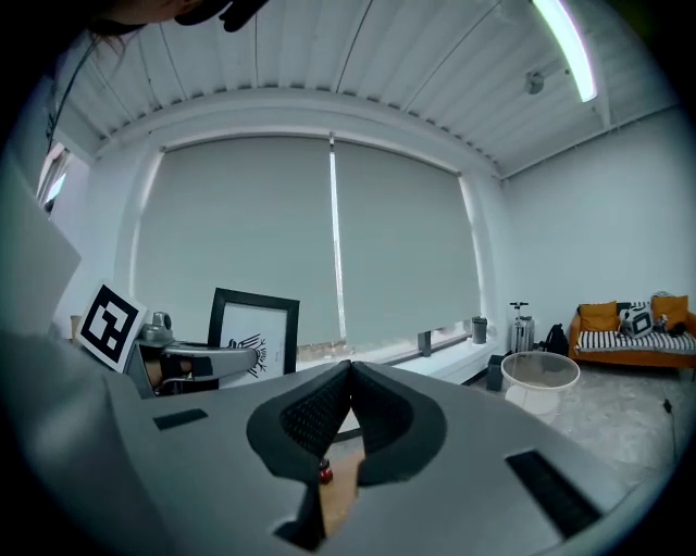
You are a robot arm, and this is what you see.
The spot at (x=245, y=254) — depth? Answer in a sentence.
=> In this image, the depth of the spot at (x=245, y=254) is roughly 3.6 ft.
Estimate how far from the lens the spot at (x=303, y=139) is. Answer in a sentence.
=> Seen from the camera, the spot at (x=303, y=139) lies at a depth of 4.3 ft.
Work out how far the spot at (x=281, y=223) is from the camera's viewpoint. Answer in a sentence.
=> The camera is separated from the spot at (x=281, y=223) by 3.9 ft.
